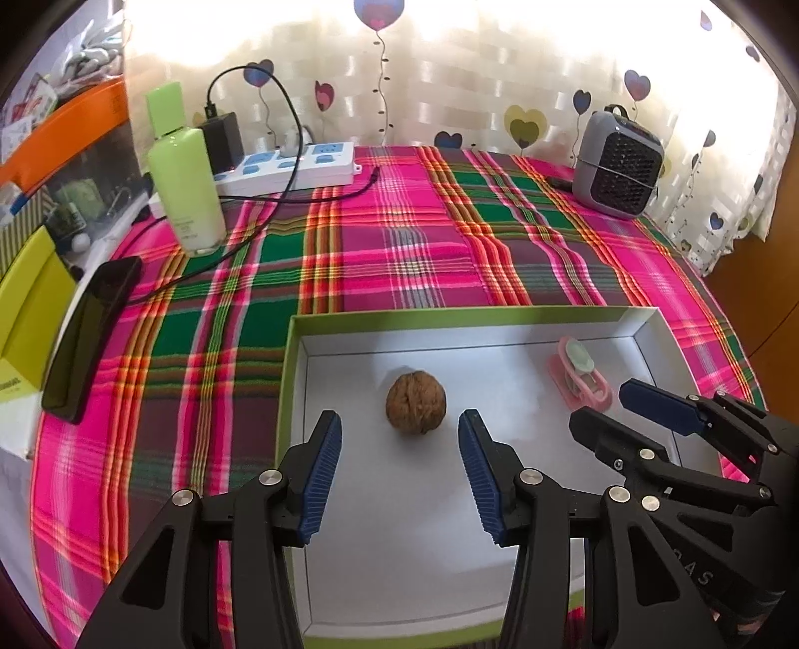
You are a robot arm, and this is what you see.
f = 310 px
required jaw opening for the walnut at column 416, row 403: 2.8cm
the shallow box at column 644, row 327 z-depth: 17.6cm
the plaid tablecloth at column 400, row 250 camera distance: 22.6cm
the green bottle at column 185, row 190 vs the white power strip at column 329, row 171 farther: the white power strip
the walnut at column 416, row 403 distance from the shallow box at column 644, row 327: 18.5cm
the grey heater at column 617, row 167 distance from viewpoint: 24.9cm
